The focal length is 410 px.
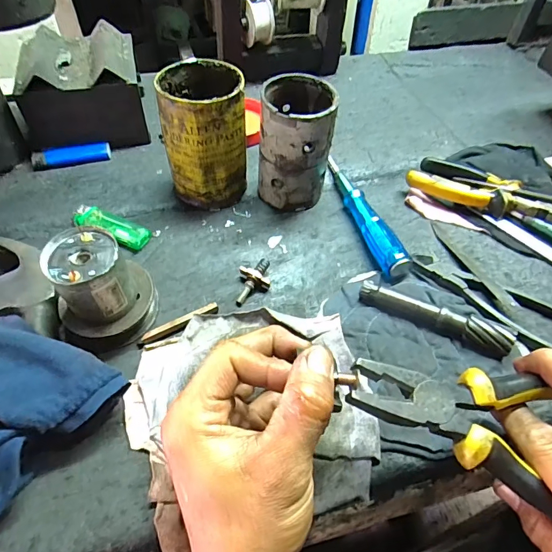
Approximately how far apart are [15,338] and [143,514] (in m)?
0.141

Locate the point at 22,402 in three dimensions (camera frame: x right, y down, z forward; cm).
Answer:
(-15.3, 7.6, 24.9)

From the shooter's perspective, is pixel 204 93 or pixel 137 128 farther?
pixel 137 128

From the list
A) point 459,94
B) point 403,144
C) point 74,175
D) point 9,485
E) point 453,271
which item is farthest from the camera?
point 459,94

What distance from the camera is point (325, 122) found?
1.149 ft

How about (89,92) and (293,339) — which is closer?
(293,339)

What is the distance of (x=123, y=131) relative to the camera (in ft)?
1.517

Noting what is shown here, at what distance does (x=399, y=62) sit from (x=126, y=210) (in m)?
0.493

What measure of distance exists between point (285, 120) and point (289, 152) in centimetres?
2.9

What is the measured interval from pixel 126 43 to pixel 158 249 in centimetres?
26.7

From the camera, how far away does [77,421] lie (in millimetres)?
258

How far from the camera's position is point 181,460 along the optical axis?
0.657ft

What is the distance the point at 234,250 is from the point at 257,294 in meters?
0.053

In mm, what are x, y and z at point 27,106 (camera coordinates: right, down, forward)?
(-253, -172, 421)

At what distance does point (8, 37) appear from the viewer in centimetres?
50.6

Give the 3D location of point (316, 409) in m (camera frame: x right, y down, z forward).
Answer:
(0.019, 0.062, 0.192)

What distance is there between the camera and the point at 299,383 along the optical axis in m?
0.199

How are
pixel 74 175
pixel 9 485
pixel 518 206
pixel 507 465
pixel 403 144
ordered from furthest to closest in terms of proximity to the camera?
pixel 403 144 > pixel 74 175 > pixel 518 206 > pixel 9 485 > pixel 507 465

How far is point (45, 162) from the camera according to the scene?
44.6cm

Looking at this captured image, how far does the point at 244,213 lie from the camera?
41.6cm

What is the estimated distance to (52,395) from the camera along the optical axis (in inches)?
10.12

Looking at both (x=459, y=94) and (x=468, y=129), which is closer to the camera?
(x=468, y=129)

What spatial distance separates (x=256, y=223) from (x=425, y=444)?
24.2 cm
